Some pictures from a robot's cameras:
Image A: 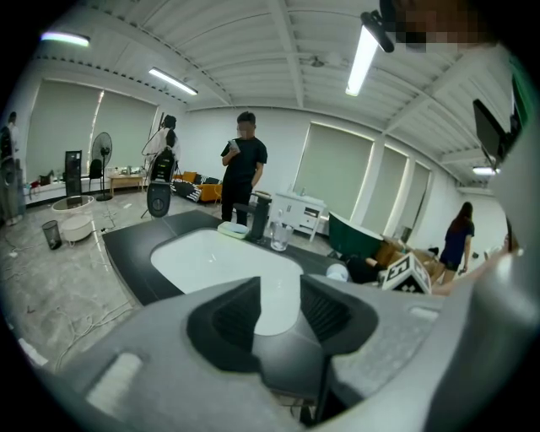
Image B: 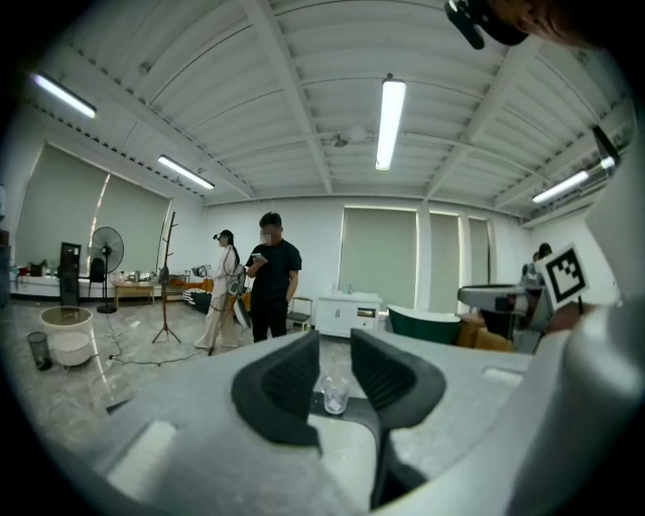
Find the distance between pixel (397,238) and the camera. Relative to the camera, pixel (397,238) sits at a depth of 2.73 metres.
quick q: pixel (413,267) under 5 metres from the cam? yes
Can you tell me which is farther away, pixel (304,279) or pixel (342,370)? Comparing pixel (304,279) with pixel (342,370), the object at greater depth is pixel (304,279).
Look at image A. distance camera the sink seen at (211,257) The range from the camera to the sink seen at (211,257) is 0.37 metres.
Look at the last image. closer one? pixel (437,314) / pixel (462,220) Weighing pixel (437,314) against pixel (462,220) for camera distance, the nearer is pixel (437,314).
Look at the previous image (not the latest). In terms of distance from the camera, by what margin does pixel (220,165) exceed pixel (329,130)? Relative to the camera, pixel (220,165) is deeper than pixel (329,130) by 0.68 metres.
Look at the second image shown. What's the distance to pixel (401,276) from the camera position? The camera sees pixel (401,276) at a depth of 2.65 metres.
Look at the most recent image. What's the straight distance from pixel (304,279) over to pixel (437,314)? The distance of pixel (304,279) from pixel (437,314) is about 2.41 metres.
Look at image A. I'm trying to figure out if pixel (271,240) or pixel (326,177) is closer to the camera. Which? Of pixel (271,240) and pixel (326,177), the one in front from the camera's view is pixel (271,240).
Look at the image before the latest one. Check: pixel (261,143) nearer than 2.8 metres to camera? yes
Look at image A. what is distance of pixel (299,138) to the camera Pixel (299,138) appears at a camera distance of 2.51 metres.
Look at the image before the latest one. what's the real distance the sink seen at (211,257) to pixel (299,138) Measured in 3D, the distance from the sink seen at (211,257) to pixel (299,138) is 2.86 metres.
